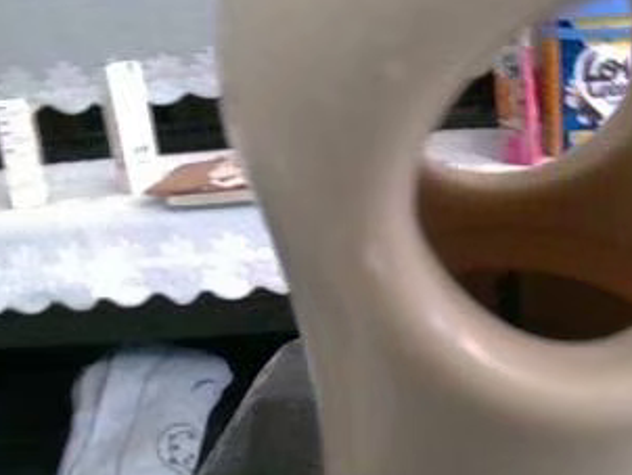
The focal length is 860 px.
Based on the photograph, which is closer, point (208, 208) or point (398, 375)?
point (398, 375)

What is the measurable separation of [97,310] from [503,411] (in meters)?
0.918

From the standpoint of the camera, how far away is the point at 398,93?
0.165 feet

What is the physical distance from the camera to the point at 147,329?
0.934m

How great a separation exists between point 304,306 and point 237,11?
0.020 m

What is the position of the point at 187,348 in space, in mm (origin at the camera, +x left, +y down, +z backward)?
(154, 134, -1024)

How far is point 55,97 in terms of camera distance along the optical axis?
1145 millimetres

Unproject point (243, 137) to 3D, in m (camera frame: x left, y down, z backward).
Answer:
(0.005, -0.007, -0.056)

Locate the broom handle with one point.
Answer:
(545, 231)

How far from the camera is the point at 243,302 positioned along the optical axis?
2.987ft

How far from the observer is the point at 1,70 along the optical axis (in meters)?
1.144

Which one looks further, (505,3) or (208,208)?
(208,208)

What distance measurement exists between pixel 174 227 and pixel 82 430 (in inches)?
9.82

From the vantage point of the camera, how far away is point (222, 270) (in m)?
0.901

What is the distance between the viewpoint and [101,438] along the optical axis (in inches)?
36.33

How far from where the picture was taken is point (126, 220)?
91.4 cm

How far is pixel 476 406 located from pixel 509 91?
2.915 ft
